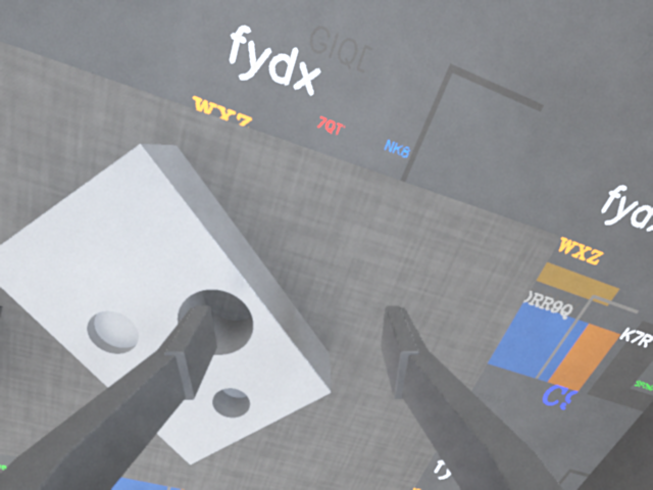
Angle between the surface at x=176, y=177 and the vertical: 0°
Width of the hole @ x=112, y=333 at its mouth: 3 centimeters
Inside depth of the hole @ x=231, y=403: 2 centimeters
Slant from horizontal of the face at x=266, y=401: 0°
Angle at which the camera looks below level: 72°
